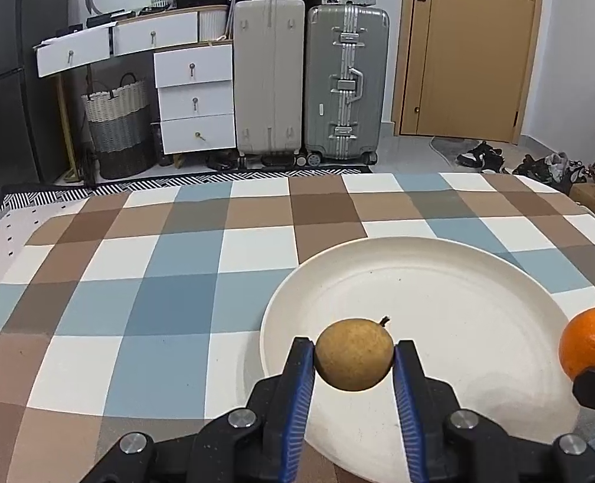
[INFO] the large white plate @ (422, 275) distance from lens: 323 mm.
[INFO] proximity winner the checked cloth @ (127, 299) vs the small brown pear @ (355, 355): The small brown pear.
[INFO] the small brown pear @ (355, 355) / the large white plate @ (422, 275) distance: 230 mm.
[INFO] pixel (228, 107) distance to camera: 1773 mm.
